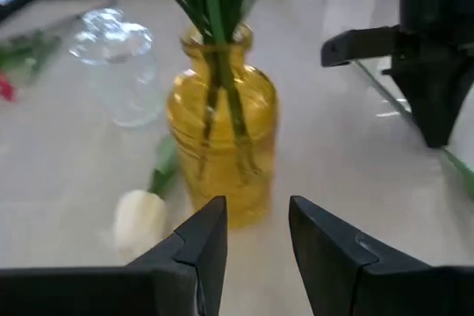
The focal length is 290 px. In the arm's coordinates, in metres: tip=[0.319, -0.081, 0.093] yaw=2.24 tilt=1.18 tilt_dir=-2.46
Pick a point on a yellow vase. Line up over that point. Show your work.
Yellow vase: at (227, 168)
Spot straight below the gripper: (251, 307)
Error right in the picture: about -0.014 m
Error up in the picture: about 0.052 m
Picture right, in the arm's axes = (cos(yaw), sin(yaw)) = (cos(2.24), sin(2.24)) = (-0.620, 0.784)
Picture up, in the arm's axes = (-sin(yaw), cos(yaw)) = (-0.784, -0.620)
Move = error right * picture right + error up * picture up = -0.014 * (-0.620, 0.784) + 0.052 * (-0.784, -0.620) = (-0.032, -0.043) m
New position = tip + move = (0.319, -0.081) + (-0.032, -0.043) = (0.287, -0.124) m
Length of the move = sqrt((-0.032)^2 + (-0.043)^2) = 0.054 m
Lined up before moving (within 0.02 m)? 0.054 >= 0.02, so no
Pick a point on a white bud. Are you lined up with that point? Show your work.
White bud: at (140, 219)
Spot straight below the gripper: (251, 307)
Error right in the picture: about -0.073 m
Error up in the picture: about 0.045 m
Picture right, in the arm's axes = (cos(yaw), sin(yaw)) = (cos(2.24), sin(2.24)) = (-0.620, 0.784)
Picture up, in the arm's axes = (-sin(yaw), cos(yaw)) = (-0.784, -0.620)
Move = error right * picture right + error up * picture up = -0.073 * (-0.620, 0.784) + 0.045 * (-0.784, -0.620) = (0.010, -0.085) m
New position = tip + move = (0.319, -0.081) + (0.010, -0.085) = (0.329, -0.166) m
Length of the move = sqrt(0.010^2 + (-0.085)^2) = 0.086 m
Lined up (within 0.02 m)? 0.086 >= 0.02, so no
